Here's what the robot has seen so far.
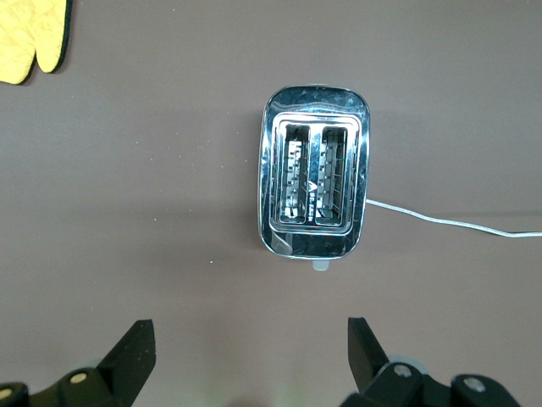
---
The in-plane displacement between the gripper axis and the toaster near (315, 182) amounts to seven centimetres to the right and six centimetres up.
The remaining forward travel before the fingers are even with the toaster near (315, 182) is thirty-one centimetres.
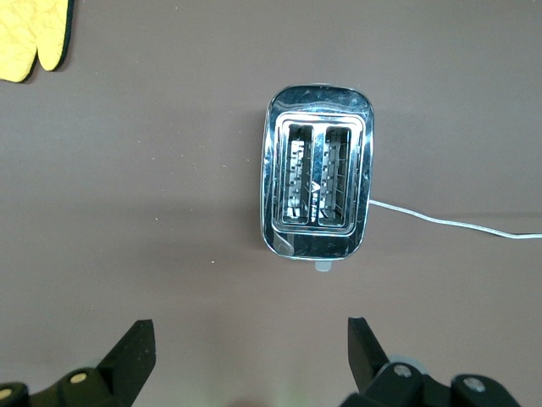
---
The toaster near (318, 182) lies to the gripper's right.
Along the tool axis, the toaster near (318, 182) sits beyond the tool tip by thirty-one centimetres.
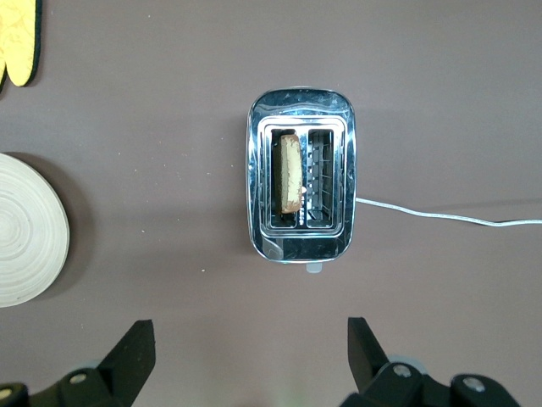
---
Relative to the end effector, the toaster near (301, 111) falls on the right.
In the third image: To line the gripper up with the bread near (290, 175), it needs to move four centimetres to the right.
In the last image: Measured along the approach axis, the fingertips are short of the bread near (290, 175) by twenty-six centimetres.
